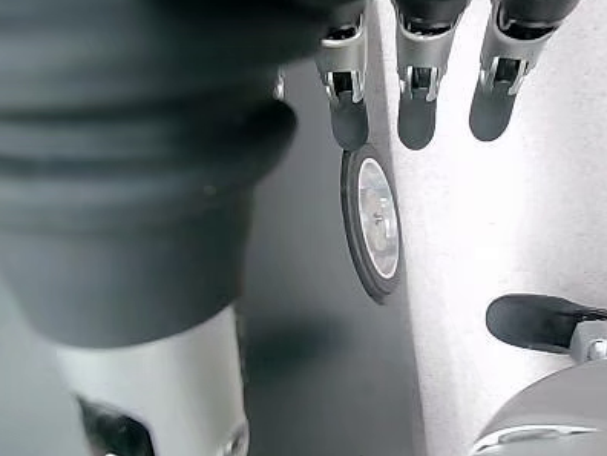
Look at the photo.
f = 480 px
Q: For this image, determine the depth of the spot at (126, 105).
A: Close to 6.2 cm.
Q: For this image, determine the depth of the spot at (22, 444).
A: Close to 25.5 cm.
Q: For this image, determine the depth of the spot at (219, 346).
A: Close to 10.9 cm.
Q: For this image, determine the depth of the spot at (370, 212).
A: Close to 51.6 cm.
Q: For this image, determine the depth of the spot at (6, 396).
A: Close to 26.0 cm.
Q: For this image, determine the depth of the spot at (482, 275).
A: Close to 62.4 cm.
